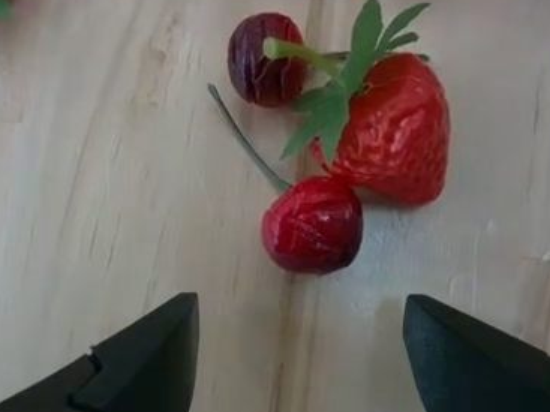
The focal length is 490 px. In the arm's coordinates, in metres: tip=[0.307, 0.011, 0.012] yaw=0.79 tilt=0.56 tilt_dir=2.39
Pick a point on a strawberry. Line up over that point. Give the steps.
Strawberry: at (390, 105)
Where the gripper would land: (300, 315)
Error right in the image ≈ 0.017 m
Error up in the image ≈ 0.041 m
Image right, in the arm's axes = (cos(yaw), sin(yaw)) = (cos(0.79), sin(0.79)) = (0.704, 0.710)
Image up, in the arm's axes = (-sin(yaw), cos(yaw)) = (-0.710, 0.704)
Move = error right × image right + error up × image up = 0.017 × (0.704, 0.710) + 0.041 × (-0.710, 0.704) = (-0.017, 0.041) m
New position = tip + move = (0.307, 0.011) + (-0.017, 0.041) = (0.290, 0.052) m
Distance to move = √((-0.017)² + 0.041²) = 0.044 m
Lined up already (within 0.02 m)? 0.044 ≥ 0.02, so no
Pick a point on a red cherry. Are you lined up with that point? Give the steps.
Red cherry: at (313, 225)
Where the gripper would land: (300, 315)
Error right in the image ≈ 0.001 m
Error up in the image ≈ 0.018 m
Image right, in the arm's axes = (cos(yaw), sin(yaw)) = (cos(0.79), sin(0.79)) = (0.704, 0.710)
Image up, in the arm's axes = (-sin(yaw), cos(yaw)) = (-0.710, 0.704)
Move = error right × image right + error up × image up = 0.001 × (0.704, 0.710) + 0.018 × (-0.710, 0.704) = (-0.012, 0.013) m
New position = tip + move = (0.307, 0.011) + (-0.012, 0.013) = (0.295, 0.024) m
Distance to move = √((-0.012)² + 0.013²) = 0.018 m
Lined up (within 0.02 m)? 0.018 < 0.02, so yes
